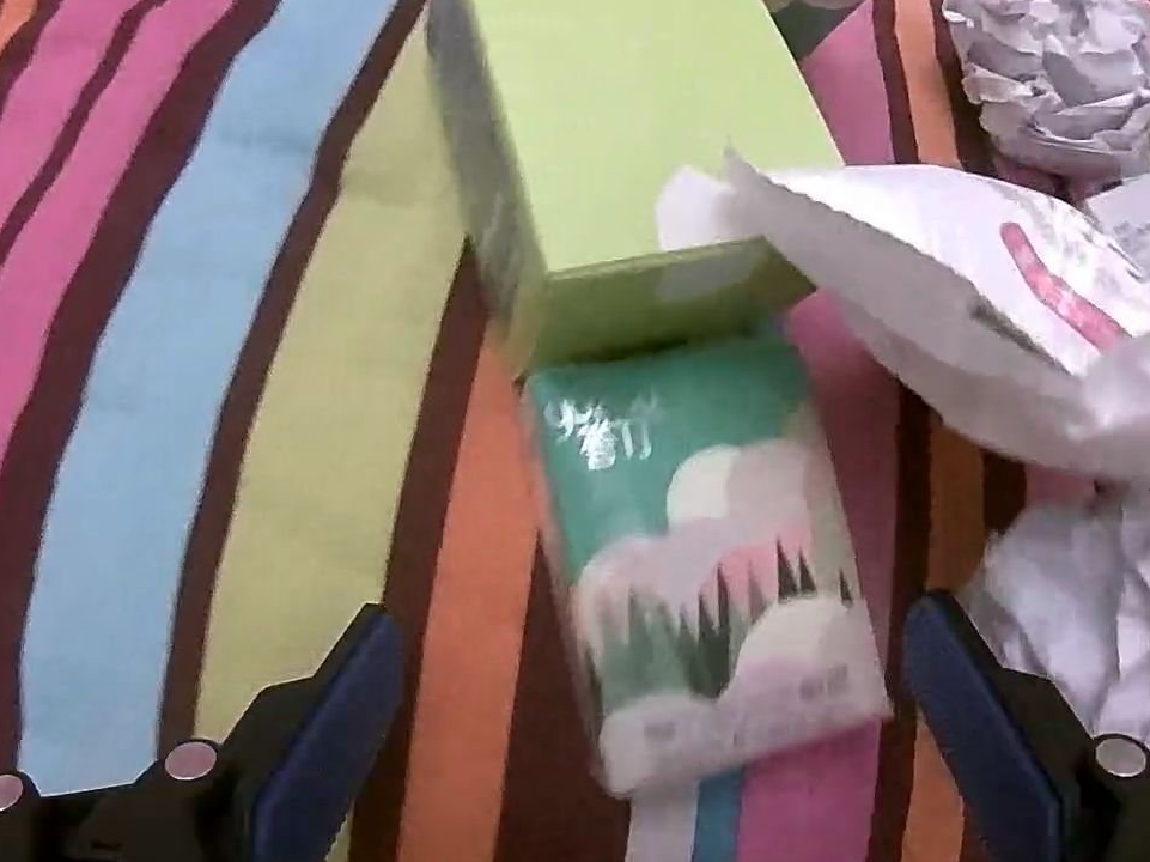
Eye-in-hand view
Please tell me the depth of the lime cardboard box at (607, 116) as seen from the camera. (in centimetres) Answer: 10.3 cm
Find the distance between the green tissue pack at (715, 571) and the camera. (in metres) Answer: 0.113 m
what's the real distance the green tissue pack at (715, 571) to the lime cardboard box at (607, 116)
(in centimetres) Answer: 7.1 cm
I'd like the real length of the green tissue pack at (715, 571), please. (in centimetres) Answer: 7.0 cm
